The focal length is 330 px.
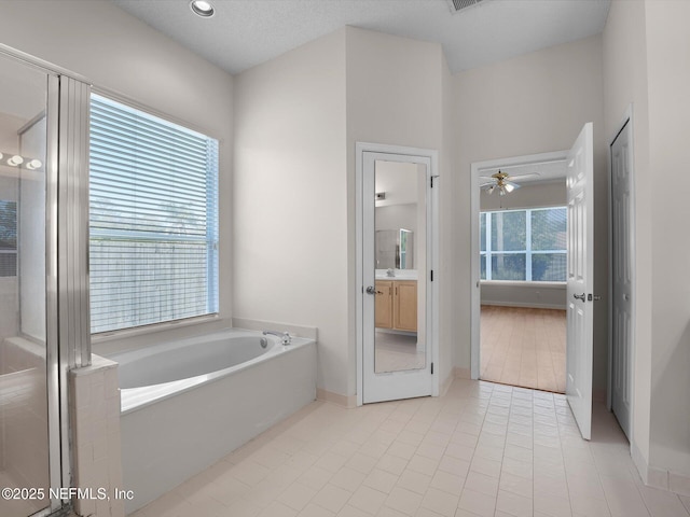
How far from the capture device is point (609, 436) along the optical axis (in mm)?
2168

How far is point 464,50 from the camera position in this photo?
9.56 ft

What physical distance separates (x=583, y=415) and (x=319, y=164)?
101 inches

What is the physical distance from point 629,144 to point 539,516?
208 centimetres

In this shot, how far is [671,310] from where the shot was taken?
1630 millimetres

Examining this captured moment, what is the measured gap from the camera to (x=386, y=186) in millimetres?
2699

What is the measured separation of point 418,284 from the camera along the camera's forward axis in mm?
2766

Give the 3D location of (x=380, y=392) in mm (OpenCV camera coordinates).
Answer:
(283, 1085, 2660)

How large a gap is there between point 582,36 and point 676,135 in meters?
1.71

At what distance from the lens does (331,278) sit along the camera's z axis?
2652 millimetres

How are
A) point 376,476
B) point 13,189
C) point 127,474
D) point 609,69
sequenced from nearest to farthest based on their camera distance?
point 13,189, point 127,474, point 376,476, point 609,69

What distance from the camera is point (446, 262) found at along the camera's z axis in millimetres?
3031

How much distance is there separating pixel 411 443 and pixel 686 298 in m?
1.66

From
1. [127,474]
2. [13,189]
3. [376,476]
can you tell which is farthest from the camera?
[376,476]

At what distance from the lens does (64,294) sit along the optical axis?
4.19 feet

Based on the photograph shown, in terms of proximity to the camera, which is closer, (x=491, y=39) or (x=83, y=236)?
(x=83, y=236)

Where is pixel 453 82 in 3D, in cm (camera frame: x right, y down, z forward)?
(108, -176, 328)

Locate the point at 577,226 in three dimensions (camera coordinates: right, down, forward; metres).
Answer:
(1.70, -0.23, 2.40)

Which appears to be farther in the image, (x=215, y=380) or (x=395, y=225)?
(x=395, y=225)

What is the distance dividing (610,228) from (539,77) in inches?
58.4

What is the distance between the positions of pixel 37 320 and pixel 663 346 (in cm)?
277

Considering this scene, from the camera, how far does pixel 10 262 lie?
1.15m

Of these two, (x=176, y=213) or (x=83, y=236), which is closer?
(x=83, y=236)
